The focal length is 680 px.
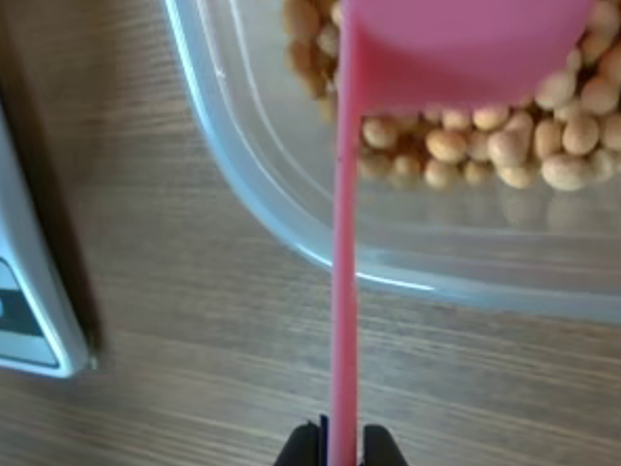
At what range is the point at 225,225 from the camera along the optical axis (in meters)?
0.234

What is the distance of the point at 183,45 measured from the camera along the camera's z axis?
0.382 ft

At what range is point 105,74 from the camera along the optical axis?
0.779 ft

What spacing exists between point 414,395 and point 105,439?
17.7cm

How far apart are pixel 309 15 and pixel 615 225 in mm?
63

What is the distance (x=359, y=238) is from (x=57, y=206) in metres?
0.197

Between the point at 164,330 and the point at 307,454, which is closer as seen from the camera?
the point at 307,454

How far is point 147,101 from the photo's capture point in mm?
232

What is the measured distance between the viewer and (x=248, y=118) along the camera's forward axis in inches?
4.79

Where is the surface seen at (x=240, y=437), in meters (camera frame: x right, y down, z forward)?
(-0.027, 0.081, 0.273)

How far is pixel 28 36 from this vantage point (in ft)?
0.828

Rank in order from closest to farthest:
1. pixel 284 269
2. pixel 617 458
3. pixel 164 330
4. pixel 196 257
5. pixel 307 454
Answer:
1. pixel 307 454
2. pixel 617 458
3. pixel 284 269
4. pixel 196 257
5. pixel 164 330

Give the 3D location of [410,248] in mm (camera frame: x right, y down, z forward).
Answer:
(17, 3, 113)

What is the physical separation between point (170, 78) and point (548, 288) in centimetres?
15.9

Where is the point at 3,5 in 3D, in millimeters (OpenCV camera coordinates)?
(-113, -84, 253)

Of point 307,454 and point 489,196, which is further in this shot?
point 489,196

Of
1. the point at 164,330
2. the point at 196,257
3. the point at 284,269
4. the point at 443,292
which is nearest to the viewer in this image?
the point at 443,292

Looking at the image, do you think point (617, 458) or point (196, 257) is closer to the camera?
point (617, 458)

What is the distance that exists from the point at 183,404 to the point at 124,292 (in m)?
0.052

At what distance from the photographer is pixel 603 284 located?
0.313 ft

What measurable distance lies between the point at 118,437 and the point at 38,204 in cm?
11.5

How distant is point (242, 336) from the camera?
250 millimetres

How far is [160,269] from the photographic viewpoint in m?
0.261
